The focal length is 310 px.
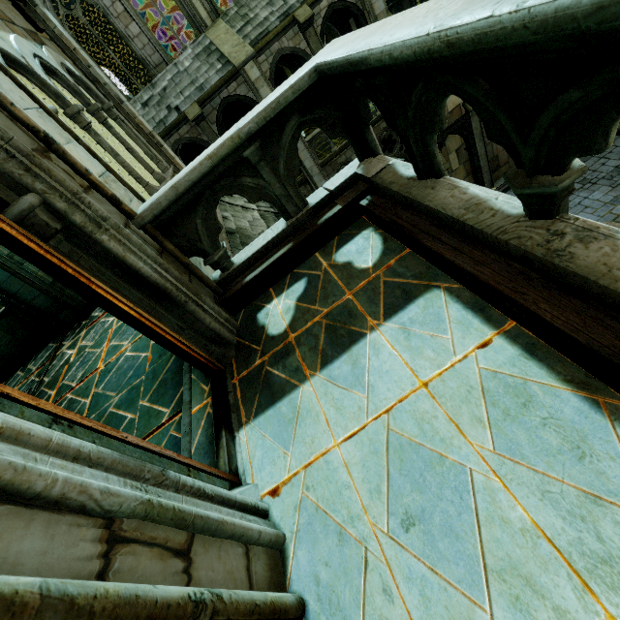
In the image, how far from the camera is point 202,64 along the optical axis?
13.9m

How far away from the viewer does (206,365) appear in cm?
269

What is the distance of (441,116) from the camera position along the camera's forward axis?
1841 mm

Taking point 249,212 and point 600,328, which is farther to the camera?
point 249,212

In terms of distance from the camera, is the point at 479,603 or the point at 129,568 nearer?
the point at 129,568

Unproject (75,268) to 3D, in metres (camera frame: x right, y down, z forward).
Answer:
(-1.50, -0.26, 1.98)

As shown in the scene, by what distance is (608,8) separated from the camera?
75 cm

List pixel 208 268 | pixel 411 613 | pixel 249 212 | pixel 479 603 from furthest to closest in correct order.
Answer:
pixel 249 212 → pixel 208 268 → pixel 411 613 → pixel 479 603

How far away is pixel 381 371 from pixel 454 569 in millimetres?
967

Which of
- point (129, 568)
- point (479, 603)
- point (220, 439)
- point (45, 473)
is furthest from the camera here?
point (220, 439)

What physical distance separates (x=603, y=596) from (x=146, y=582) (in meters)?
1.46

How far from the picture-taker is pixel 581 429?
49.8 inches

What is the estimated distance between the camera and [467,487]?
4.43 feet

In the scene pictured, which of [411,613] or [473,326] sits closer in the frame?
[411,613]

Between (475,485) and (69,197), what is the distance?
113 inches

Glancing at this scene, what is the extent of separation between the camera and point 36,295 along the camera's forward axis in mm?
6711

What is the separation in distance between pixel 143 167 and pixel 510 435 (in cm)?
576

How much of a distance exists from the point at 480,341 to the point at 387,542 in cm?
110

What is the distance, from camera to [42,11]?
15.5 feet

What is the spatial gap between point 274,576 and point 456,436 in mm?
1095

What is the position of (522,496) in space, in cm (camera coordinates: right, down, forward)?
(85, 74, 124)

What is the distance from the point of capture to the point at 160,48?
14438mm

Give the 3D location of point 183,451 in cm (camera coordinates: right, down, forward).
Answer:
(-101, 113, 246)
